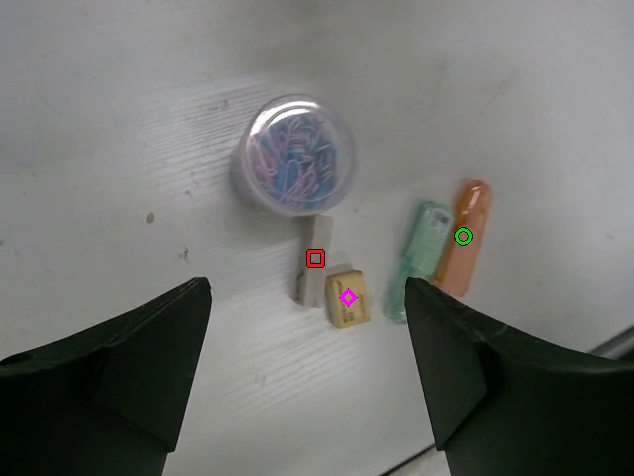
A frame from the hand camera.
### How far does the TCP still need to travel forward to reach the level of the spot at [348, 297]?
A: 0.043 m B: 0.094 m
A: 0.043 m

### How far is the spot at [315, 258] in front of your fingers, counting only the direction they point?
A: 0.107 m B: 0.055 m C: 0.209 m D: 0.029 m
B: 0.055 m

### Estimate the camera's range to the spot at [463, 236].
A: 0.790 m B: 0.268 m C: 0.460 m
B: 0.268 m

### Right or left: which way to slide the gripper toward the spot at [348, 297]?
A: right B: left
A: right

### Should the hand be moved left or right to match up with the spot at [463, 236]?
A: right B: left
A: right

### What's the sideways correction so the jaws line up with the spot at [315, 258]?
0.004 m to the right.

